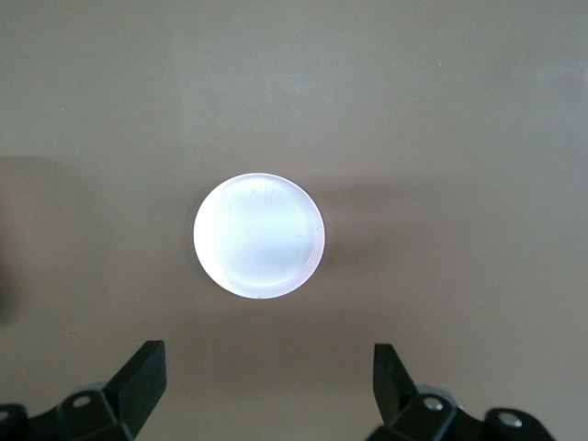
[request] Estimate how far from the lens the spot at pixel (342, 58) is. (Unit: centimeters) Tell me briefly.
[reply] From the lens, the spot at pixel (342, 58) is about 46 centimeters away.
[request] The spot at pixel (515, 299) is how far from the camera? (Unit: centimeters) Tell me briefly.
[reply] The distance from the camera to the spot at pixel (515, 299) is 55 centimeters.
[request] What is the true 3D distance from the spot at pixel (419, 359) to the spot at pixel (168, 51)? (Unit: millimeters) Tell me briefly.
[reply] Straight-line distance, the spot at pixel (419, 359) to the spot at pixel (168, 51): 584 millimeters.
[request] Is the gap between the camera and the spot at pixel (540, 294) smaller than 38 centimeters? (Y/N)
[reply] N
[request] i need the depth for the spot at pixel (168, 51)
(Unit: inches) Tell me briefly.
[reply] Along the camera's viewing axis, the spot at pixel (168, 51) is 18 inches out.
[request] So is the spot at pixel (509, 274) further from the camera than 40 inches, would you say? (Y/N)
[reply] N
